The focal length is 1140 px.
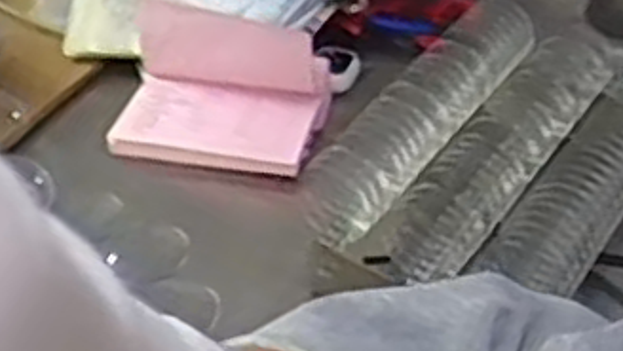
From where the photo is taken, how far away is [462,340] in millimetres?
316

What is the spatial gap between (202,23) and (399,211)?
1.031 feet

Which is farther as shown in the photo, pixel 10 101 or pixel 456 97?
pixel 10 101

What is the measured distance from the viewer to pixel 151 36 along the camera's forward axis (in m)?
1.080

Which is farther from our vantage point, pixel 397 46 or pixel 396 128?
pixel 397 46

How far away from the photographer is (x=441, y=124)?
91.0 cm

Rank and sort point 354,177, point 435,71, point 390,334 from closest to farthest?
point 390,334 < point 354,177 < point 435,71

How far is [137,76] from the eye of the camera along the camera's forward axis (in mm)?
1134

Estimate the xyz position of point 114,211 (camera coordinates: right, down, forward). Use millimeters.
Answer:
(-168, 31, 982)

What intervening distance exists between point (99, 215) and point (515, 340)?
69.1 centimetres

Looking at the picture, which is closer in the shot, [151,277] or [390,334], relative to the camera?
[390,334]

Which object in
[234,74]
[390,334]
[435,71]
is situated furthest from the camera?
[234,74]

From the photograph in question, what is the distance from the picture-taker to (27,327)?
12.6 cm

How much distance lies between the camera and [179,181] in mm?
1023

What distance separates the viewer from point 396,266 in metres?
0.859

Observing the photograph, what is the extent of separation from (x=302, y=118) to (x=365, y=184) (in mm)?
217

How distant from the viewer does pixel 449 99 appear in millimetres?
933

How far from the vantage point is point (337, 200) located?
2.840 ft

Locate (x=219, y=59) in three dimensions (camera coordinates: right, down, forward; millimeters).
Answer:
(-87, -109, 1076)

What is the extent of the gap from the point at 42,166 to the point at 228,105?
0.593 ft

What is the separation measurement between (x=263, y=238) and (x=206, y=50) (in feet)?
0.693

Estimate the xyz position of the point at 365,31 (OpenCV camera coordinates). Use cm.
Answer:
(5.6, -15.1, 118.2)

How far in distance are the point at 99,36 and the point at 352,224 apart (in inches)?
15.81
